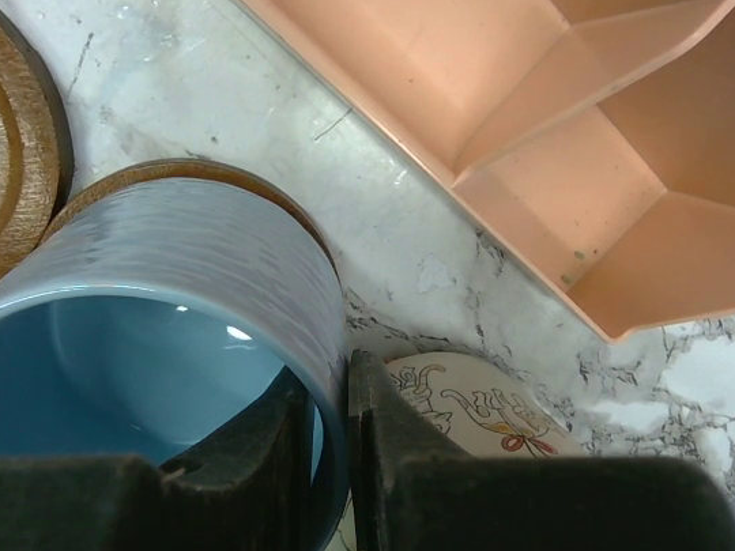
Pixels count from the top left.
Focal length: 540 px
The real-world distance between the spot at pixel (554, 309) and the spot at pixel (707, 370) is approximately 9 cm.
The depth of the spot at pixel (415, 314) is 21 cm.
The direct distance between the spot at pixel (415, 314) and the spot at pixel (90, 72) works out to 14 cm.
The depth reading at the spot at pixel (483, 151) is 15 cm.
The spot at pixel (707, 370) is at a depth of 25 cm.
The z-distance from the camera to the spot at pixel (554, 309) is 22 cm.
